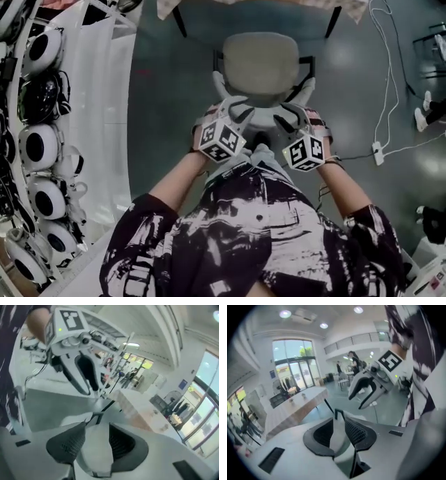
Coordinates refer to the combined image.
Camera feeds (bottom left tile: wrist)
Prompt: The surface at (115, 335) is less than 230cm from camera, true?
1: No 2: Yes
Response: 2

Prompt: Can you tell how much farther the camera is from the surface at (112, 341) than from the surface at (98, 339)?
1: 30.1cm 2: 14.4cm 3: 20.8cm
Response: 3

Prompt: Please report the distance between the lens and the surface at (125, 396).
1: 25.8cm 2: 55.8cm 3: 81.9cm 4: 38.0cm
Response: 3

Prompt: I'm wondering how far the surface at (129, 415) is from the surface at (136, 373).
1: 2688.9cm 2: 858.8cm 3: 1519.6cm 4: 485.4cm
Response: 4

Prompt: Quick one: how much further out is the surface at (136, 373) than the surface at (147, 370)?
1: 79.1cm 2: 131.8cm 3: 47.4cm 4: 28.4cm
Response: 2

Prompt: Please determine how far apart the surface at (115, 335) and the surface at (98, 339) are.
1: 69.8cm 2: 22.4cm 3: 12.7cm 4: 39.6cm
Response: 1

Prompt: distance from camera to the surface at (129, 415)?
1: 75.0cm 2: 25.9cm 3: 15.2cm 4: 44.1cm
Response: 1

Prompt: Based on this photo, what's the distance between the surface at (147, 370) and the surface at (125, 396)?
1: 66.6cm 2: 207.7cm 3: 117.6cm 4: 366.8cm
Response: 4

